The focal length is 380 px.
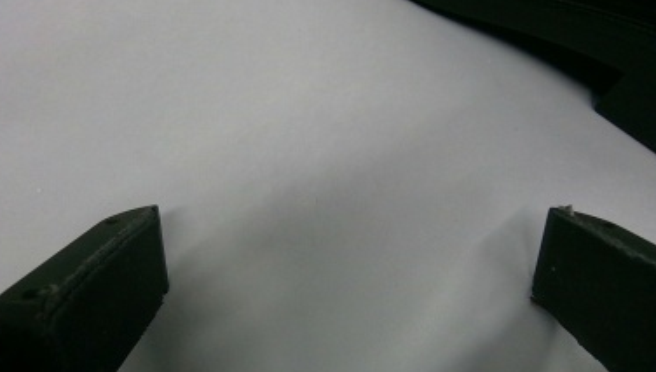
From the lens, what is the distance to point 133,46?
0.141m

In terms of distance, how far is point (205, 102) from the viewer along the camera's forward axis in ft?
0.430

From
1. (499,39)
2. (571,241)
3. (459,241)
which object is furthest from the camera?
(499,39)

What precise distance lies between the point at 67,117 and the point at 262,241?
8.2cm

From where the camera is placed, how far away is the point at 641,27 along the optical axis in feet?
0.403

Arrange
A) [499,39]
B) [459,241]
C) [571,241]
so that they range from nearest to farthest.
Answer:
[571,241] → [459,241] → [499,39]

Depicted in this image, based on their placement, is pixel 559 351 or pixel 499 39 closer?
pixel 559 351

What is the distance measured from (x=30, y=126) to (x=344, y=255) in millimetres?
114

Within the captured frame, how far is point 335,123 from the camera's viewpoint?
0.129 m

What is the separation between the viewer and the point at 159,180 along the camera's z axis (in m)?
0.117

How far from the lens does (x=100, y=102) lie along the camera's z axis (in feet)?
0.424

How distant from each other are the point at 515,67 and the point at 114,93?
148mm

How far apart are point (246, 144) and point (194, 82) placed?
0.109 ft

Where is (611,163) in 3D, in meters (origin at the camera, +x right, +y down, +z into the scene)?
(0.095, -0.008, 0.129)

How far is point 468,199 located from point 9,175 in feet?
0.475

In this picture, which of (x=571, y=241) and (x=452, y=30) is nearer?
(x=571, y=241)

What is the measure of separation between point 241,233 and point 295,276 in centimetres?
2.1

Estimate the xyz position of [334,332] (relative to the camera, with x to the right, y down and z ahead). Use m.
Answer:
(0.002, 0.039, 0.100)

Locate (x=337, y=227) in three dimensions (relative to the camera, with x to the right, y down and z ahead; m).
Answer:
(0.003, 0.013, 0.113)

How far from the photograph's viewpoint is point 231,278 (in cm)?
10.4

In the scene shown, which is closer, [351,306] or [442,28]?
[351,306]

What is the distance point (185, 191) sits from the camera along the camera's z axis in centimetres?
11.6

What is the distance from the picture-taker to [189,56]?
0.140 m
